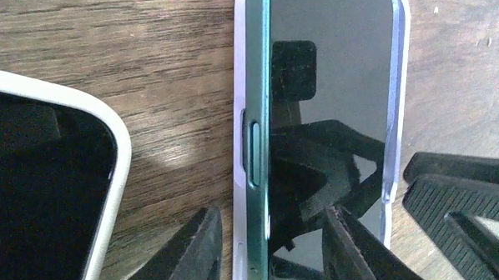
Along the approach vector, what's the offset from the TCP to the green-edged phone seen at (334, 54)? (Unit: cm) Answer: 2.7
In the gripper's frame, what's the up/down move from the current aim to the green-edged phone seen at (334, 54)? (Unit: cm) Positive means down. Answer: -4.4
need to line up on the pale lavender case seen at (240, 70), how much each way
(Unit: cm) Use signs: + is right and down. Answer: [-0.9, -4.2]
In this picture, the green-edged phone seen at (334, 54) is left of the gripper or right? Answer: right
